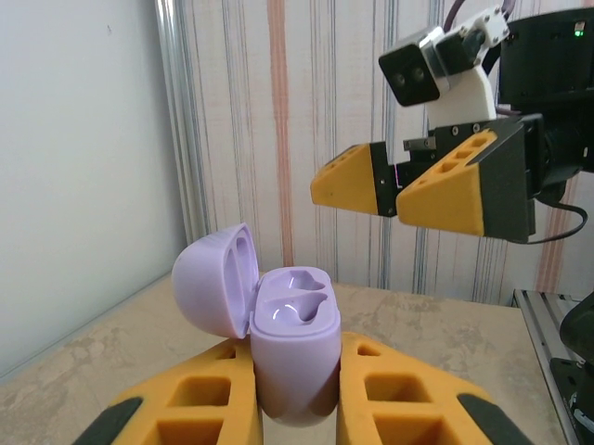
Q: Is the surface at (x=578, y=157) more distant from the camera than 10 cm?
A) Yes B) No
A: A)
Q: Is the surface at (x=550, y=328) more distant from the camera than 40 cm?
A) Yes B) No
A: A)
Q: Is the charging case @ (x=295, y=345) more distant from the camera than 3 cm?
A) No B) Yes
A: B)
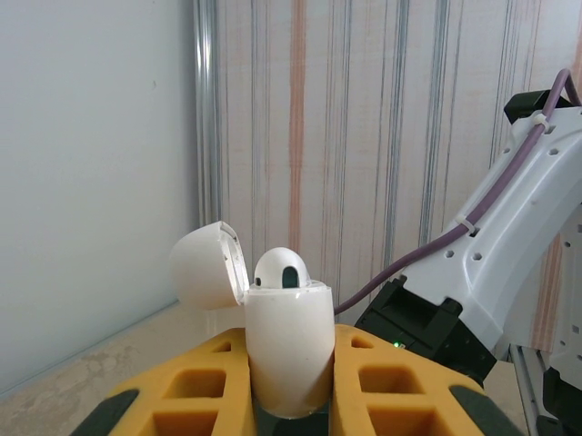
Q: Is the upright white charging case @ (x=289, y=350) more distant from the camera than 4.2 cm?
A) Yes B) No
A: A)
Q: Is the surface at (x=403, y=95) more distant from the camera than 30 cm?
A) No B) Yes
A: B)
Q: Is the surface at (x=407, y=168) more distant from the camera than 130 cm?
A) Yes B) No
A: B)
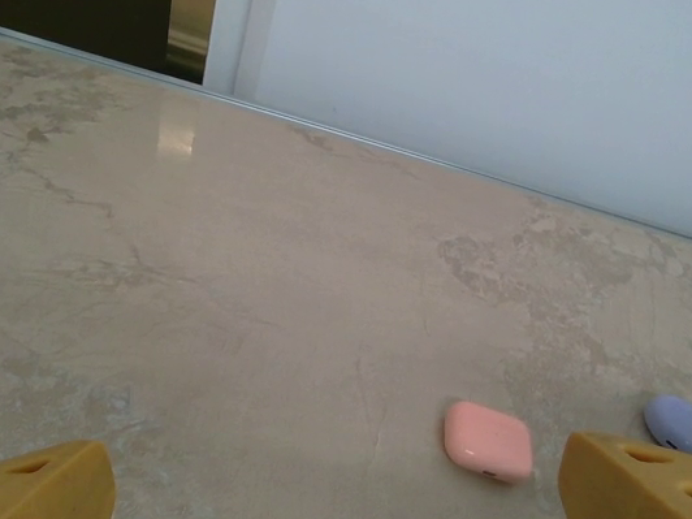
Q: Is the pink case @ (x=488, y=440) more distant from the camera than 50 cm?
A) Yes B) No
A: B)
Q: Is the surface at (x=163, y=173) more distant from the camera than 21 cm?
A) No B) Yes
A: B)
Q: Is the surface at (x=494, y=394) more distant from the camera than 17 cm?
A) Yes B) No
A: A)
